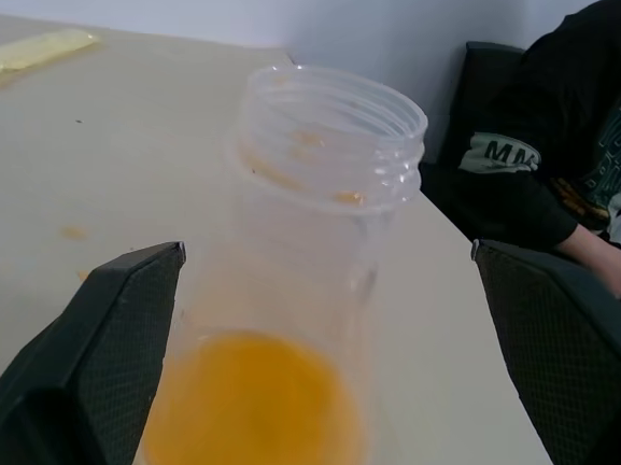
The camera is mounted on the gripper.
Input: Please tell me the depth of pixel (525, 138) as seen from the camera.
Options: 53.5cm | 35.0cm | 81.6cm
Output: 81.6cm
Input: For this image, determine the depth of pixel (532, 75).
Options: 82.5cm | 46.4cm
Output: 82.5cm
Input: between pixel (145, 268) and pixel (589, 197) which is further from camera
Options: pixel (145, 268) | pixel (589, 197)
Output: pixel (589, 197)
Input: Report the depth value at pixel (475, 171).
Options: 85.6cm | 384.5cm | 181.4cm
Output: 85.6cm
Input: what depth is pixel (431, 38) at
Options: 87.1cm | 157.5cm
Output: 87.1cm
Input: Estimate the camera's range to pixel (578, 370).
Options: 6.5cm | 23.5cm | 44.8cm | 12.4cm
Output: 6.5cm
